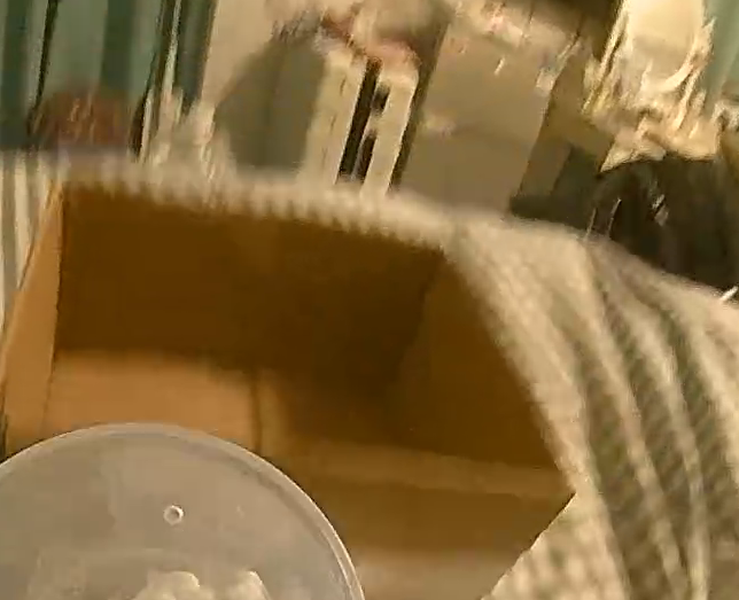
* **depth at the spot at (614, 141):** 7 feet
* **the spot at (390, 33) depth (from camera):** 7 feet
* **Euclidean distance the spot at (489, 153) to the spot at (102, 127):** 4 feet
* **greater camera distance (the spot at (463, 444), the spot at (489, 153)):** the spot at (489, 153)
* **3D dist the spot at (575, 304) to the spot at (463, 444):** 1 foot
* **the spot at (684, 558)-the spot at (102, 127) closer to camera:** the spot at (684, 558)
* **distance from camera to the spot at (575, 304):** 2 feet
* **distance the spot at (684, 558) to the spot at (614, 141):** 6 feet
